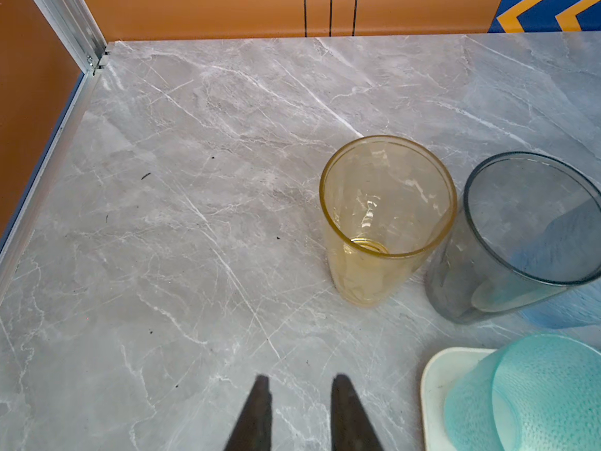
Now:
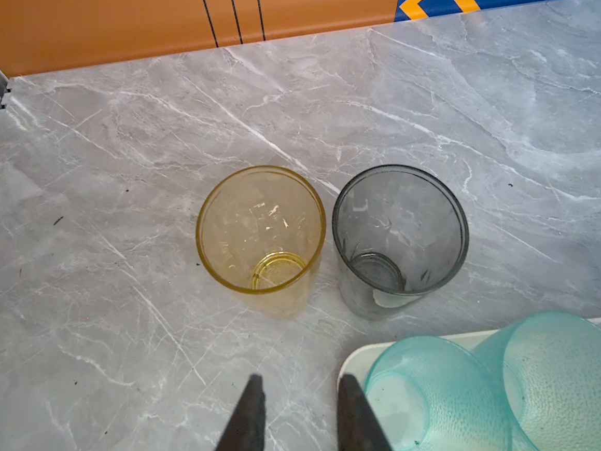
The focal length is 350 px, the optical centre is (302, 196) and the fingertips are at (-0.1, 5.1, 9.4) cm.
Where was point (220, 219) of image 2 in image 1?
[338, 184]
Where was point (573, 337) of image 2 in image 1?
out of view
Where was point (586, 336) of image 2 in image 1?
out of view
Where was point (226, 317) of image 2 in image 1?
[303, 295]
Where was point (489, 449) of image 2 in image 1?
out of view
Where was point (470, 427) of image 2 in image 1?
[590, 448]
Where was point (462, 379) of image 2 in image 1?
[585, 393]
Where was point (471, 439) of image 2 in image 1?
out of view
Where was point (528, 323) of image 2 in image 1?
out of view
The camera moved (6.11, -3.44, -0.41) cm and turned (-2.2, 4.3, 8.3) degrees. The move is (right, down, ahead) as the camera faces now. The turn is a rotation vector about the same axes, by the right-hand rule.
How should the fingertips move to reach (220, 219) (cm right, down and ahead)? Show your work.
In image 1: (338, 184)
Lens distortion: small
Without the rotation = (338, 184) rotated by (2.2, -4.3, -8.3) degrees = (309, 167)
Shift in x = 309 - 220 = 89 px
Pixels from centre = 309 - 302 = 7 px
Depth = (focal length × move right - pixels from centre × move ahead) / shift = (350 × 6.11 - 7 × (-0.41)) / 89 = (2138.5 - (-2.87)) / 89 = 2141.37 / 89 = 24.1 cm
Right of the camera = (x - centre x) × depth / focal length = (220 - 302) × 24.1 / 350 = -5.6 cm
Down from the camera = (y - centre y) × depth / focal length = (219 - 196) × 24.1 / 350 = 1.6 cm
From the fingertips = (right, down, depth) - fingertips = (-5.6, 1.6, 24.1) - (-0.1, 5.1, 9.4) = (-5.5, -3.5, 14.7) cm
Would closing now pinch that exact spot? no
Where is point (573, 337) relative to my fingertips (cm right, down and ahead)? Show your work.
In image 1: out of view, so can't triangulate
Estimated depth ≈ 20.3 cm
Right of the camera ≈ 15.8 cm
Down from the camera ≈ 7.7 cm
From the fingertips = (right, down, depth) - fingertips = (15.8, 7.7, 20.3) - (-0.1, 5.1, 9.4) = (15.9, 2.6, 10.9) cm
Would closing now pinch that exact spot? no
